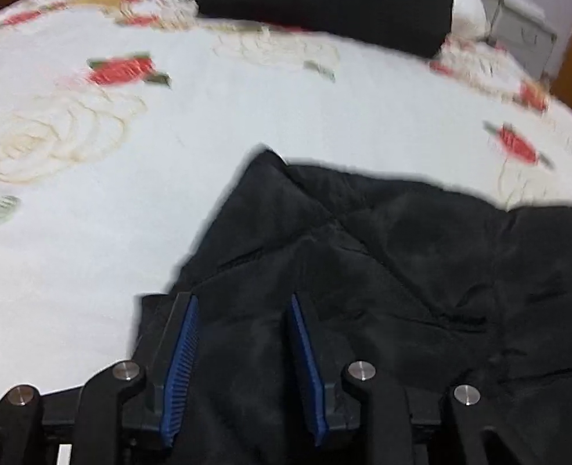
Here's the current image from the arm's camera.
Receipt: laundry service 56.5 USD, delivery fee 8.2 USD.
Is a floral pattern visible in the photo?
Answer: Yes, there is a floral pattern on the pale surface.
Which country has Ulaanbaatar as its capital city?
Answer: Ulaanbaatar is the capital city of Mongolia.
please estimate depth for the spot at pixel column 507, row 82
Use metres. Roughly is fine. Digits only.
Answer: 0.70
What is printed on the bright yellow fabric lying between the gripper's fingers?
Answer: The fabric is black, with no visible print.
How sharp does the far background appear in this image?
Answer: It appears somewhat blurred.
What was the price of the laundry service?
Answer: 56.5 USD
